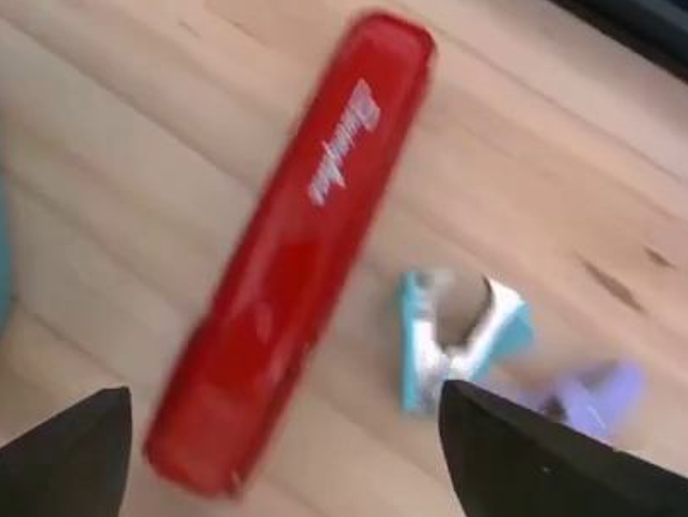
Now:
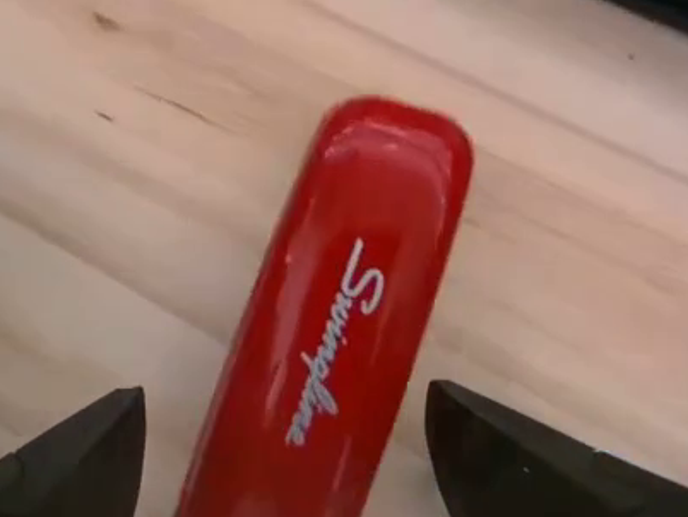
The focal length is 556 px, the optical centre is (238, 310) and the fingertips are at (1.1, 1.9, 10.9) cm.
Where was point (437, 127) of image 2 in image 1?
[415, 31]
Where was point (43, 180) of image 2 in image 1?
[136, 65]
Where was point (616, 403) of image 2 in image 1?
[516, 260]
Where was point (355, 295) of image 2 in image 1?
[364, 118]
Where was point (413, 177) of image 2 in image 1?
[399, 55]
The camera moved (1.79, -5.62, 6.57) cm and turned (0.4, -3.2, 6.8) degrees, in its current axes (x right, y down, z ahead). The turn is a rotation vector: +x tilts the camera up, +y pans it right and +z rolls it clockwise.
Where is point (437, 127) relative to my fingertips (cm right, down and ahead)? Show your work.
Match in image 1: (415, 31)
Lens distortion: small
With the camera's turn undone = (415, 31) rotated by (-0.4, 3.2, -6.8) degrees = (414, 10)
Disparity in y = 10 - 127 = -117 px
Pixels from centre = 10 - 310 = -300 px
Depth = (focal length * move down - pixels from centre * move ahead) / disparity = (556 * (-5.62) - (-300) * 6.57) / (-117) = (-3124.72 - (-1971)) / (-117) = -1153.72 / (-117) = 9.9 cm
Right of the camera = (x - centre x) * depth / focal length = (437 - 238) * 9.9 / 556 = 3.5 cm
Down from the camera = (y - centre y) * depth / focal length = (127 - 310) * 9.9 / 556 = -3.3 cm
From the fingertips = (right, down, depth) - fingertips = (3.5, -3.3, 9.9) - (1.1, 1.9, 10.9) = (2.4, -5.2, -1.0) cm
Between the fingers? no
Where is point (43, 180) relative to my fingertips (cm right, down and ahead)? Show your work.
Match in image 1: (136, 65)
Lens distortion: small
With the camera's turn undone = (136, 65) rotated by (-0.4, 3.2, -6.8) degrees = (140, 84)
Disparity in x = 140 - 43 = 97 px
Pixels from centre = 140 - 238 = -98 px
Depth = (focal length * move right - pixels from centre * move ahead) / disparity = (556 * 1.79 - (-98) * 6.57) / 97 = (995.24 - (-643.86)) / 97 = 1639.1 / 97 = 16.9 cm
Right of the camera = (x - centre x) * depth / focal length = (43 - 238) * 16.9 / 556 = -5.9 cm
Down from the camera = (y - centre y) * depth / focal length = (180 - 310) * 16.9 / 556 = -4.0 cm
From the fingertips = (right, down, depth) - fingertips = (-5.9, -4.0, 16.9) - (1.1, 1.9, 10.9) = (-7.0, -5.9, 6.0) cm
Between the fingers? no
